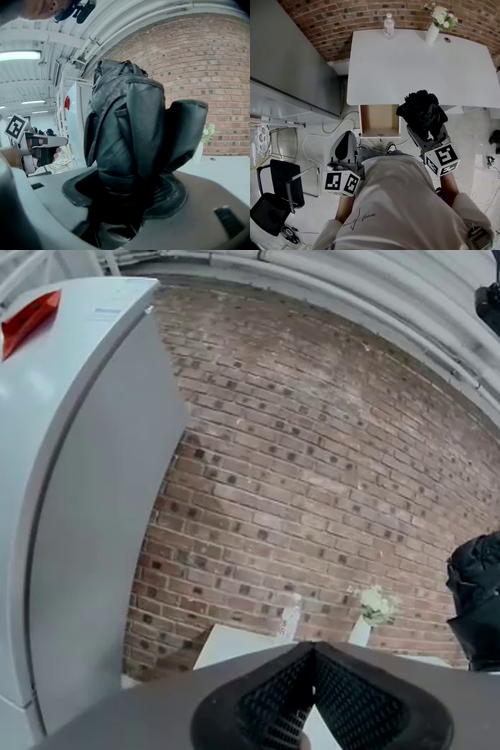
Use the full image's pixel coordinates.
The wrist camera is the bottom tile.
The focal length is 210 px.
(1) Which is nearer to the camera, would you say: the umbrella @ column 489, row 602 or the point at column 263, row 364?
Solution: Depth-wise, of the umbrella @ column 489, row 602 and the point at column 263, row 364, the nearer is the umbrella @ column 489, row 602.
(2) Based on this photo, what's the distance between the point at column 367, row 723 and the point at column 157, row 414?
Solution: Measured point to point, the point at column 367, row 723 and the point at column 157, row 414 are 725 mm apart.
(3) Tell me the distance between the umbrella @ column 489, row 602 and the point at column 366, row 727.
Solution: The segment joining the umbrella @ column 489, row 602 and the point at column 366, row 727 has a length of 181 mm.
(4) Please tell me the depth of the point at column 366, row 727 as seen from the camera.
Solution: The picture puts the point at column 366, row 727 at a depth of 44 mm.
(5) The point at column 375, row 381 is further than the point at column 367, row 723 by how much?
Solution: The difference in camera distance, the point at column 375, row 381 minus the point at column 367, row 723, is 937 mm.
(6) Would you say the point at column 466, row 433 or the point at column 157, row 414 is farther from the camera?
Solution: Looking at the point at column 466, row 433 and the point at column 157, row 414, the one further back is the point at column 466, row 433.
